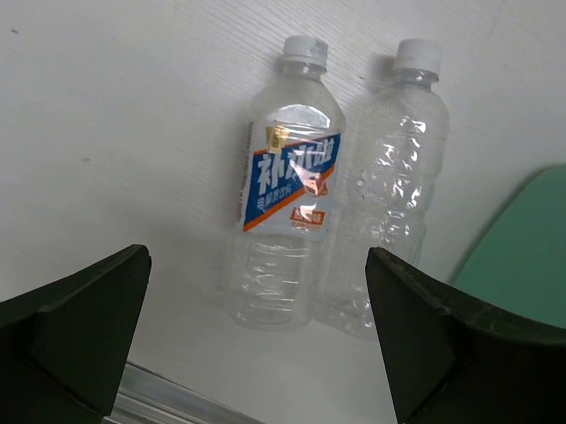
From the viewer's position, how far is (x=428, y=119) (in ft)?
0.963

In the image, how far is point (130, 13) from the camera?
270 mm

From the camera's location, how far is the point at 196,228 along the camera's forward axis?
30.6 centimetres

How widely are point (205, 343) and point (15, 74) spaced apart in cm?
24.9

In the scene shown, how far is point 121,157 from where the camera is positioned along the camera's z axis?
288 mm

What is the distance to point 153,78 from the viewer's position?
280 mm

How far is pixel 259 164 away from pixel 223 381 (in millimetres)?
203

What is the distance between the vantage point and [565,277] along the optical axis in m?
0.239

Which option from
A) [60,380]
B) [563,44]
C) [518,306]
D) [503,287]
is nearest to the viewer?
[60,380]

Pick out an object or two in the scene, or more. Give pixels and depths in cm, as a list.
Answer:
- plain bottle [392, 192]: 31.8 cm
- labelled bottle [287, 202]: 24.6 cm

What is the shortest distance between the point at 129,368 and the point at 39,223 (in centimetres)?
13.9

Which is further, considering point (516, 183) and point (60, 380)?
point (516, 183)

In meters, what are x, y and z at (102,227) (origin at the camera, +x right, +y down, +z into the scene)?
(-0.139, 0.012, 0.297)

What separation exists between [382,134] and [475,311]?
0.236 meters

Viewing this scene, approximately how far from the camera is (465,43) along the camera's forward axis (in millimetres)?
303

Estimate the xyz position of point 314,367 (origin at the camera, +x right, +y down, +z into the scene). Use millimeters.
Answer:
(27, 136, 344)

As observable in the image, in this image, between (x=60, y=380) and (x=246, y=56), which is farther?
(x=246, y=56)

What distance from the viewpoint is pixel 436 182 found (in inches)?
12.69
